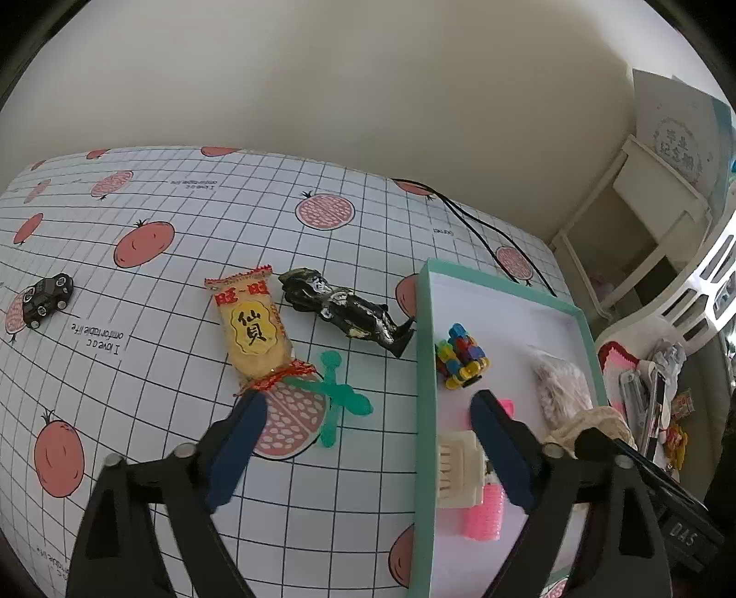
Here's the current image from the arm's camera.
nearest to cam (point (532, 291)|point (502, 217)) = point (532, 291)
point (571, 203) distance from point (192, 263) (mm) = 632
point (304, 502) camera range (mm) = 147
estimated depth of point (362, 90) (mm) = 329
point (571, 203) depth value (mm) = 429
